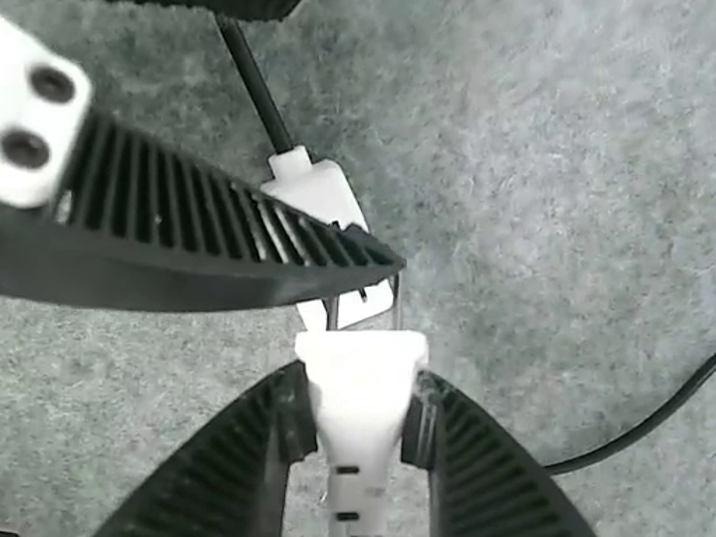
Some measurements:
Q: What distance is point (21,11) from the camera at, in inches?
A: about 7.4 in
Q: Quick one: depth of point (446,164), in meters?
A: about 0.210 m
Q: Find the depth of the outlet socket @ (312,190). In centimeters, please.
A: about 19.2 cm
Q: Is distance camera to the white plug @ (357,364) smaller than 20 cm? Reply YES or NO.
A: YES
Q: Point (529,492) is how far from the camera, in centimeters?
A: about 9.0 cm
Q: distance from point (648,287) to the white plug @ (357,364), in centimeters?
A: about 15.6 cm
